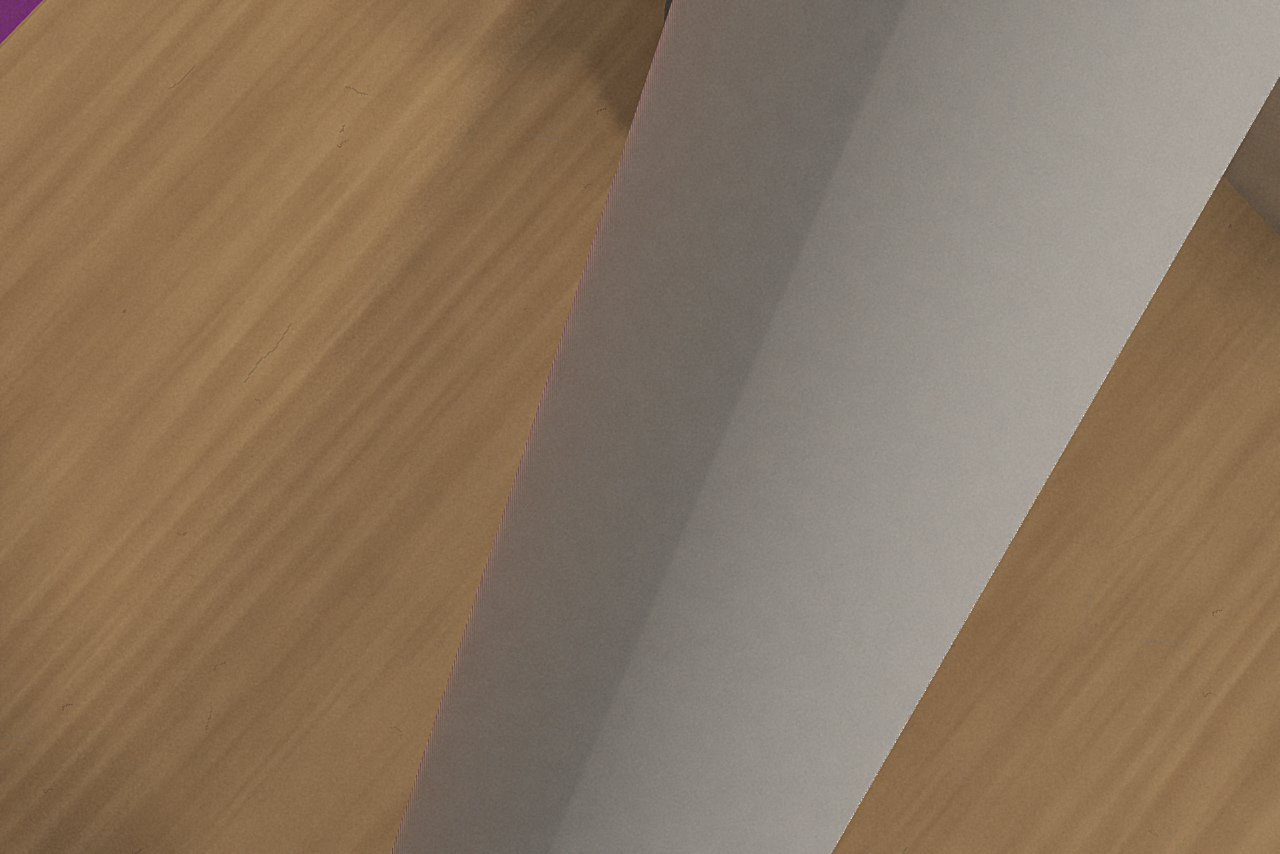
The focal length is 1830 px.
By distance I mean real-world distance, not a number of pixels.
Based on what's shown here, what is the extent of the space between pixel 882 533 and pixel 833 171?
4.4 cm

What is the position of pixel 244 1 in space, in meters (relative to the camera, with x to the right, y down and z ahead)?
(-0.113, -0.121, 0.520)

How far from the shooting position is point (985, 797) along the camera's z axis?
483 millimetres

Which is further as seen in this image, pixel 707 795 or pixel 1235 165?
pixel 1235 165

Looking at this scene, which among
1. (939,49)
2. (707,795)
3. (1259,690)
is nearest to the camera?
(939,49)

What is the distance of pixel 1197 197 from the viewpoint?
7.04 inches

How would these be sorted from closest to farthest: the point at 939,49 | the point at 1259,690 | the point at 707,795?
the point at 939,49 < the point at 707,795 < the point at 1259,690

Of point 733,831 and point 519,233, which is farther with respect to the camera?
point 519,233

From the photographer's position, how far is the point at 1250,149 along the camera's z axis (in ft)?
1.612

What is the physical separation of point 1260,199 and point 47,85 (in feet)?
1.118

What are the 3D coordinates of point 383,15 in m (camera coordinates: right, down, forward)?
(-0.073, -0.117, 0.520)

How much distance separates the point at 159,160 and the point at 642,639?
1.131ft

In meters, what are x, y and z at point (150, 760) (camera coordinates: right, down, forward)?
(-0.129, 0.088, 0.482)

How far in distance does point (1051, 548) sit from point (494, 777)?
0.944ft

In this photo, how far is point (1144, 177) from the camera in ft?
0.558

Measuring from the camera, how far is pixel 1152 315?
50.6cm

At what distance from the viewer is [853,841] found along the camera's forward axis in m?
0.480

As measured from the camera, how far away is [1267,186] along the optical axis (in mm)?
497

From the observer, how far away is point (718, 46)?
0.584 feet

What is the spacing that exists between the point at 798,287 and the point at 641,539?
1.58 inches

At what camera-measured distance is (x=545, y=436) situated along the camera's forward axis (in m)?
0.218

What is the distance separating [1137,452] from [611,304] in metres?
0.330
